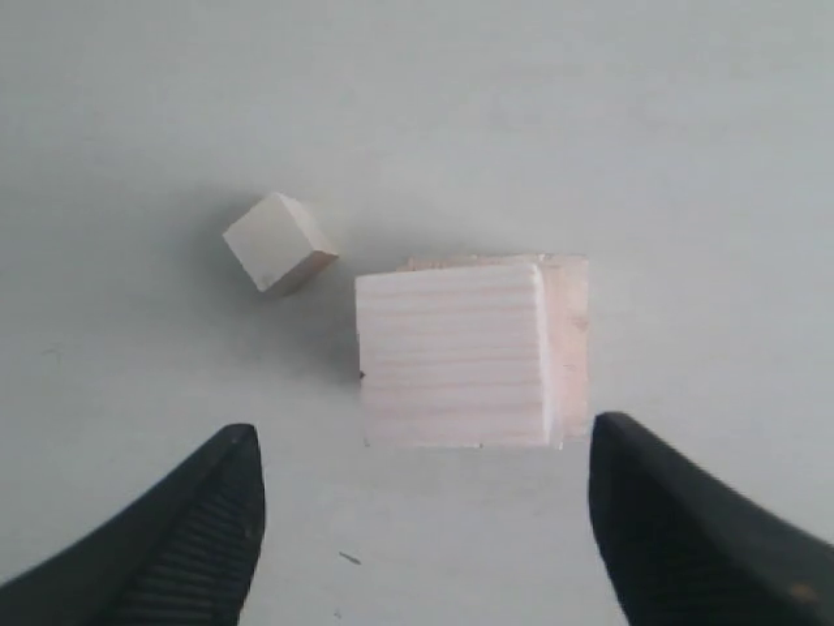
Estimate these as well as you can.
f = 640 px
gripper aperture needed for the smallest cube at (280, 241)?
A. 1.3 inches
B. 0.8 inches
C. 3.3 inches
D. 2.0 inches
D. 2.0 inches
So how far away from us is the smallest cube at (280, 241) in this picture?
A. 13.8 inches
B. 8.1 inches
A. 13.8 inches
